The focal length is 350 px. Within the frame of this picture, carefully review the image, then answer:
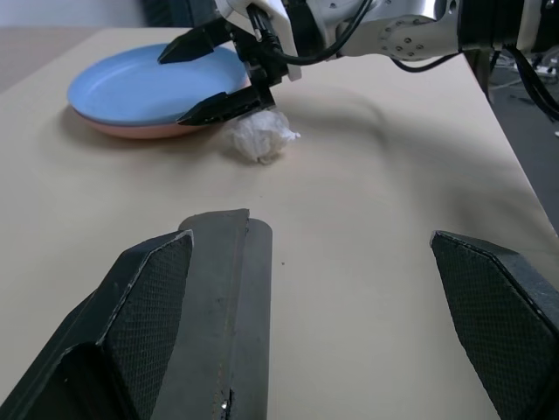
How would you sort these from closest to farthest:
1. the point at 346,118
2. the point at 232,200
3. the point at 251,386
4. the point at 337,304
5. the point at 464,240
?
the point at 464,240
the point at 251,386
the point at 337,304
the point at 232,200
the point at 346,118

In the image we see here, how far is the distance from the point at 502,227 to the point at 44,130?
440 mm

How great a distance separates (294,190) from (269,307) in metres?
0.115

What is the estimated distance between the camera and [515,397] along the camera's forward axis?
0.215 ft

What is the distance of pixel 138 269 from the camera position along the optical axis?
0.070 meters

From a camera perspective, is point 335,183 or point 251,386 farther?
point 335,183

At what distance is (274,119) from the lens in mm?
297

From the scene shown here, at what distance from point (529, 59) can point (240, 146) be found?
243 millimetres

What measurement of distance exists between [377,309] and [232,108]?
8.21 inches

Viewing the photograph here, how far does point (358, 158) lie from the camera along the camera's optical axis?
1.012 ft

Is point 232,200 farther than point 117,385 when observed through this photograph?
Yes

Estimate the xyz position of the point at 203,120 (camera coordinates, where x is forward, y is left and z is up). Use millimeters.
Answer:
(311, 69, 83)

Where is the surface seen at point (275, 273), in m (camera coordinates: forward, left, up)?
(0.223, 0.003, -0.040)

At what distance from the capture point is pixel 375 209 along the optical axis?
26.1 centimetres

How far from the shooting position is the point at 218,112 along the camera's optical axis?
30.8 centimetres

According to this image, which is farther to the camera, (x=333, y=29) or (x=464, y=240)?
(x=333, y=29)

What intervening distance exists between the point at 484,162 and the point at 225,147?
0.232 m

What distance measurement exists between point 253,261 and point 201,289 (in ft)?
0.106

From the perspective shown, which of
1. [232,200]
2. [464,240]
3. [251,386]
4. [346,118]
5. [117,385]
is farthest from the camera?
[346,118]

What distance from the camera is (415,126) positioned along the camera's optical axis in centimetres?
34.5

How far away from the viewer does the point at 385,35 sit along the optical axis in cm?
28.7

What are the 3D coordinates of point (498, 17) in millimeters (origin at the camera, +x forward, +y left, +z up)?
(249, -159, 143)

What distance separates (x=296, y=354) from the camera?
185 millimetres
